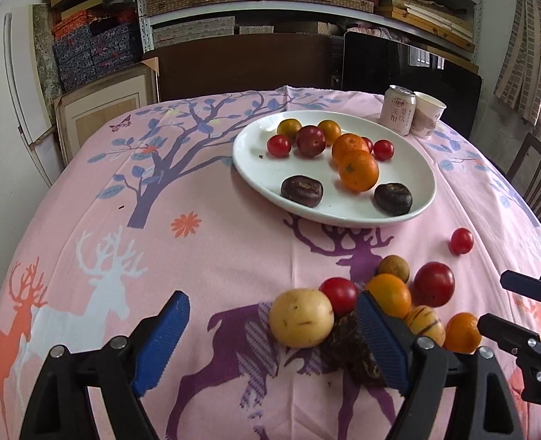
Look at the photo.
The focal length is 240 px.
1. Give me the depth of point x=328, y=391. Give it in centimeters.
Close to 12.7 centimeters.
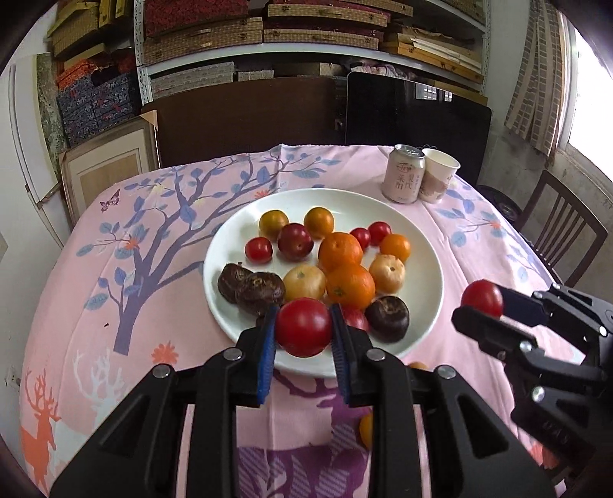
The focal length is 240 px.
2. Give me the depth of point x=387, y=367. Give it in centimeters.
Close to 6.8 centimeters.
